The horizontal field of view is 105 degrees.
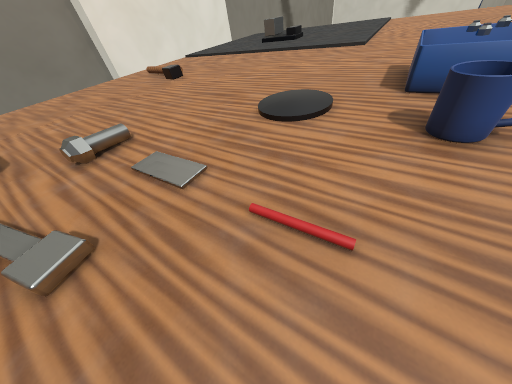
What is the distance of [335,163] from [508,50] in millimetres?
387

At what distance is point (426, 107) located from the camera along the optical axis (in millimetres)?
392

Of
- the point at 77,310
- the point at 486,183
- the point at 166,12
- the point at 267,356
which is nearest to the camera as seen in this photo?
the point at 267,356

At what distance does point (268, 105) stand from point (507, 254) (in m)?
0.446

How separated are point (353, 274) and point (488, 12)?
6.429 ft

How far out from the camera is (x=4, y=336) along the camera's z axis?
17.8 cm

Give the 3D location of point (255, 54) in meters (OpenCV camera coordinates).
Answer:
(-0.003, -0.818, 1.171)

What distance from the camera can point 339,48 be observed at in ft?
3.146

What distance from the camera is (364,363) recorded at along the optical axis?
134 millimetres

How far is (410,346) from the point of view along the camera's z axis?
137mm

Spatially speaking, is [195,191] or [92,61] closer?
[195,191]

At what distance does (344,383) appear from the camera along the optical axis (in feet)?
0.420

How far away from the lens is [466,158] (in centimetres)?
26.8

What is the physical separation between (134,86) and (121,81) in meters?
0.257

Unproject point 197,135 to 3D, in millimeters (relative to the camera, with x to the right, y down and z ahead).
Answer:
(-131, -126, 440)

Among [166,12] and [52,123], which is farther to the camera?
[166,12]

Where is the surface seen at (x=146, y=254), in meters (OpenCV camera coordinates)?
(-0.124, 0.071, 0.223)

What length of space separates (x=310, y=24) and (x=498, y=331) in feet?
18.115

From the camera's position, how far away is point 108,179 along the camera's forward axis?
1.159 ft

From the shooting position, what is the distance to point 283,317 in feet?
0.524

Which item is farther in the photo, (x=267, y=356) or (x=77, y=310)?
(x=77, y=310)

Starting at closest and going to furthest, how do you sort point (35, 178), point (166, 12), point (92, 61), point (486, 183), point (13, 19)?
point (486, 183)
point (35, 178)
point (13, 19)
point (92, 61)
point (166, 12)

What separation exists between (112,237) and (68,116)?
748 millimetres
